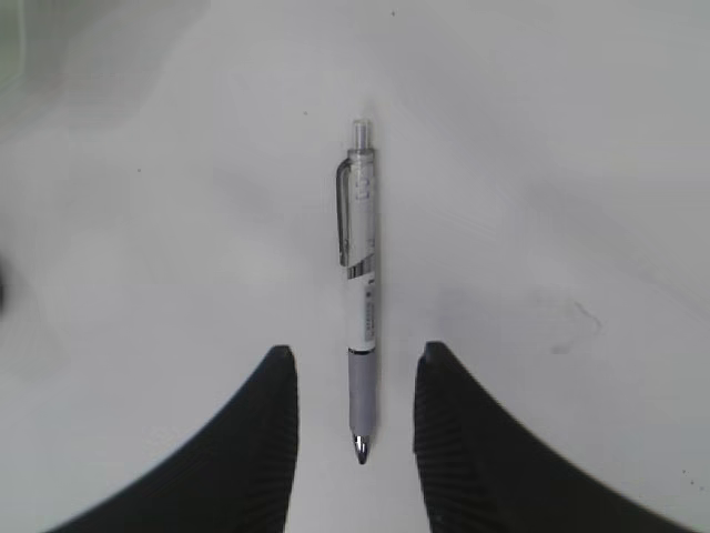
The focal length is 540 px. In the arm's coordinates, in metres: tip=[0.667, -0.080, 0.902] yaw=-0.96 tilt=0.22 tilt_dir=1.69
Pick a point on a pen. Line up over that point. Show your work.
Pen: pixel (356, 171)
Going straight down, the gripper lands at: (398, 225)
Offset right in the picture ≈ -0.016 m
Offset up in the picture ≈ 0.023 m
Picture right, in the arm's axes = (cos(yaw), sin(yaw)) = (cos(-0.96), sin(-0.96)) = (0.574, -0.819)
Picture up, in the arm's axes = (-sin(yaw), cos(yaw)) = (0.819, 0.574)
Move = offset right · picture right + offset up · picture up = -0.016 · (0.574, -0.819) + 0.023 · (0.819, 0.574) = (0.010, 0.026) m
New position = tip + move = (0.667, -0.080) + (0.010, 0.026) = (0.677, -0.054) m
Distance to move = √(0.010² + 0.026²) = 0.028 m
Lined up before the move (within 0.02 m)? 0.028 ≥ 0.02, so no
